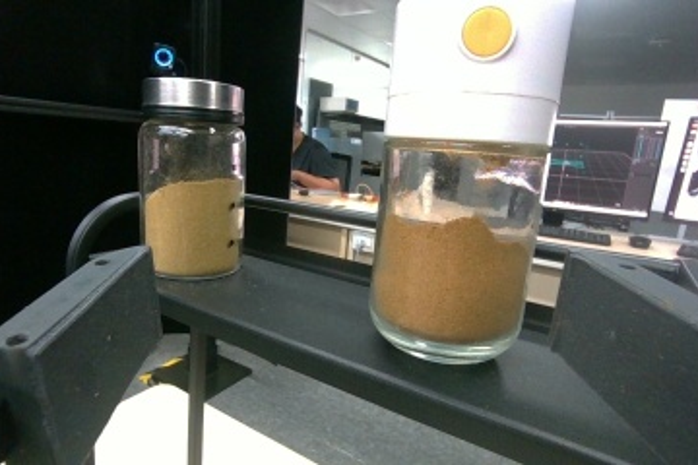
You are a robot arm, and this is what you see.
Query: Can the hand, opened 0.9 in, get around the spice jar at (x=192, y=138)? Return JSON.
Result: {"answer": false}
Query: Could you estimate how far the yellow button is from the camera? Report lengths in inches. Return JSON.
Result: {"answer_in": 5.3}
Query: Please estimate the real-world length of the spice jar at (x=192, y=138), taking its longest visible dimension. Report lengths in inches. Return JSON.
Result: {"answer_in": 4.0}
